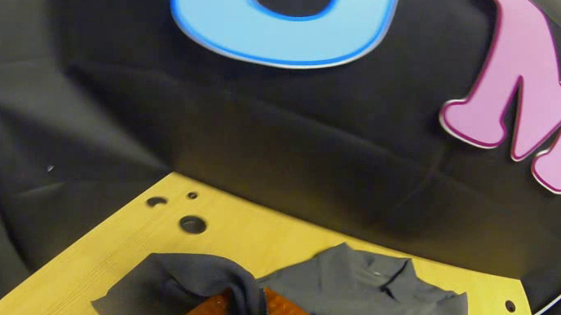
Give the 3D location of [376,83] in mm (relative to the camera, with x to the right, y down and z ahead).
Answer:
(124, -108, 307)

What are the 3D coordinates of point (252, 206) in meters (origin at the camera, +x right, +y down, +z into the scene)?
(-0.058, 0.116, 0.532)

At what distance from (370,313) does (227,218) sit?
329 mm

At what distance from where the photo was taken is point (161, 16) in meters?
0.314

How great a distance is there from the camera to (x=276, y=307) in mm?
114

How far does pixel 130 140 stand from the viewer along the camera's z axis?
0.490 meters

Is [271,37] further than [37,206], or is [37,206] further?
[37,206]

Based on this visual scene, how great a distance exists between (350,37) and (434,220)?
363mm

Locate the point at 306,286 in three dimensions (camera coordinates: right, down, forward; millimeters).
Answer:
(45, 225, 358)

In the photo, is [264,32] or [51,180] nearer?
[264,32]

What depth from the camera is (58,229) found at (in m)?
0.456

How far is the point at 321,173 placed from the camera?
0.412 metres

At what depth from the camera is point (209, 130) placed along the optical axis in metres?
0.424

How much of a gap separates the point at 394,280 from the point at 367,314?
103 mm

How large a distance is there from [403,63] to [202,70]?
0.278 meters

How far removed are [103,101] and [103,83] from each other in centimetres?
4.7

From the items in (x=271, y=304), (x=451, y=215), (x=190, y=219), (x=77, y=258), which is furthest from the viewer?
(x=190, y=219)

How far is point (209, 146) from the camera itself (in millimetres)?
448

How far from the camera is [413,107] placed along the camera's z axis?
30.9 centimetres

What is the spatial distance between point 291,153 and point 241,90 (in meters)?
0.133

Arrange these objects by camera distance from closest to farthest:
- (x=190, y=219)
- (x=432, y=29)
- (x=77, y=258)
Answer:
(x=432, y=29) < (x=77, y=258) < (x=190, y=219)

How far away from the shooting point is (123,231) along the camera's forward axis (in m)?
0.374
